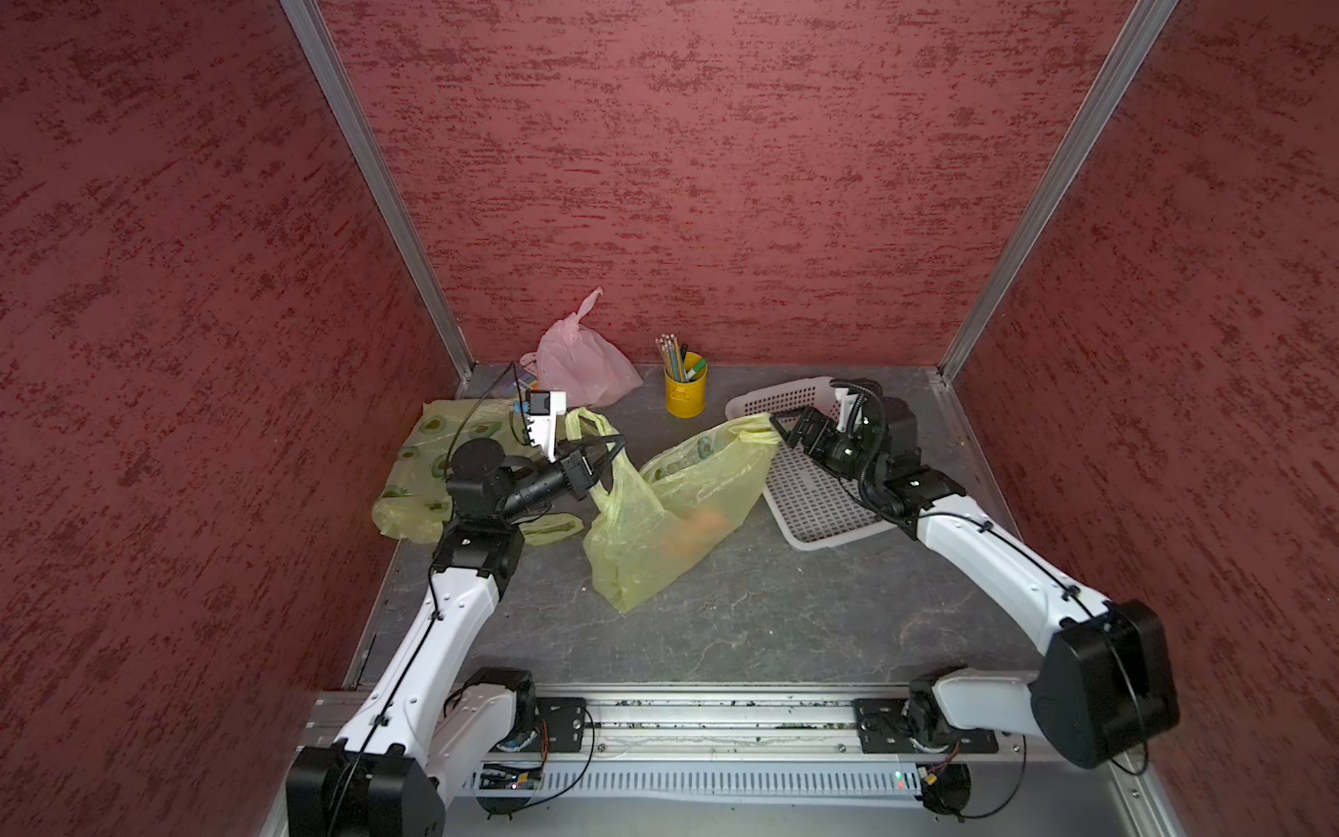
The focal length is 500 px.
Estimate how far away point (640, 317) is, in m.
1.149
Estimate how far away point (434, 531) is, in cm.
87.2
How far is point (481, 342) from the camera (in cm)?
121.4
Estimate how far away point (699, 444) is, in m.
0.813
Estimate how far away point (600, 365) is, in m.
1.057
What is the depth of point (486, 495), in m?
0.553
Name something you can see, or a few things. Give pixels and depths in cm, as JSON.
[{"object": "yellow pencil cup", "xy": [681, 398], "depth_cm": 107.8}, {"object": "pencils in cup", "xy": [680, 362], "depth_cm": 105.8}, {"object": "peach in basket", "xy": [680, 541], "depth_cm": 77.1}]
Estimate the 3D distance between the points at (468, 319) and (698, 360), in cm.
54.5
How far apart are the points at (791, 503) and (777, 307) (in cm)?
43.2
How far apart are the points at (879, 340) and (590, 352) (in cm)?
67.4
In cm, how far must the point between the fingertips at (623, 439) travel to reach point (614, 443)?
1.4
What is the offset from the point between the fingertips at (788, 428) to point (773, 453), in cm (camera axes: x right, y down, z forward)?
-2.0, 4.3, 2.5
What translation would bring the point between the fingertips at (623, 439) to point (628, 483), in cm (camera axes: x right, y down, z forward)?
0.6, 6.1, 0.7
